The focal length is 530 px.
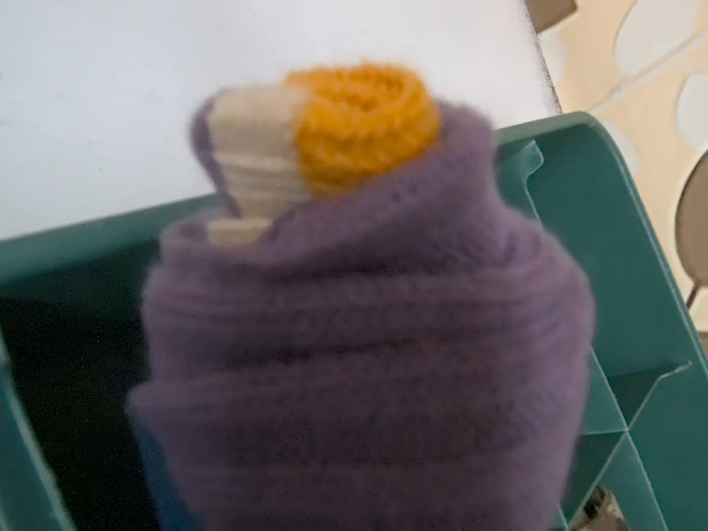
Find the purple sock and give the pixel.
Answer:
(362, 374)

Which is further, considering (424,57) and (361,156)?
(424,57)

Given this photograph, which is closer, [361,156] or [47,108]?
[361,156]

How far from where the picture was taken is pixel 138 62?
0.630ft

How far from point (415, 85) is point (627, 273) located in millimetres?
224

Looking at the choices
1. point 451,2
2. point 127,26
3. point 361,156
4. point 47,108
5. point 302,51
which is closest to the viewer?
point 361,156

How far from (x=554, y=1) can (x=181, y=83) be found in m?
0.371

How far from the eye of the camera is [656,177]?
40.1 centimetres

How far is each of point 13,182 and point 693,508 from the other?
0.296 meters

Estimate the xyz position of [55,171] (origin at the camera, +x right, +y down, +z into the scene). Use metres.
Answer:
(-0.090, -0.027, 0.164)

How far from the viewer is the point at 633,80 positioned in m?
0.405

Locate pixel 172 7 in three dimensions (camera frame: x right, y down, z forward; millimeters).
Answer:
(-70, -94, 207)

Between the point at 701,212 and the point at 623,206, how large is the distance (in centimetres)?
20.0

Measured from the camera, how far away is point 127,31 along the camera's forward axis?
0.631 ft

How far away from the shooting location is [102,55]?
18.4 centimetres

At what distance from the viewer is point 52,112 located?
16.9cm

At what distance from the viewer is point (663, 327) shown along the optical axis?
236mm

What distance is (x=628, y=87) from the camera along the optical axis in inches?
16.07
